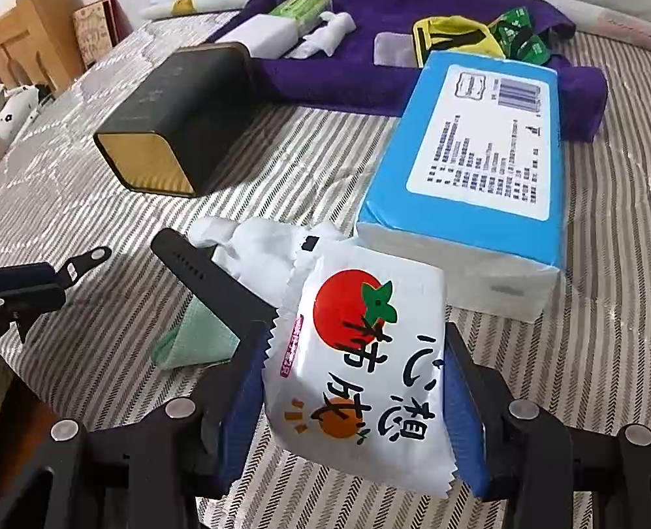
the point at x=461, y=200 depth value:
162 millimetres
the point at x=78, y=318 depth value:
240 millimetres
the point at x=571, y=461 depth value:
58 millimetres
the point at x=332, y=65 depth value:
280 millimetres
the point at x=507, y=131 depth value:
180 millimetres
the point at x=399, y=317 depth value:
104 millimetres
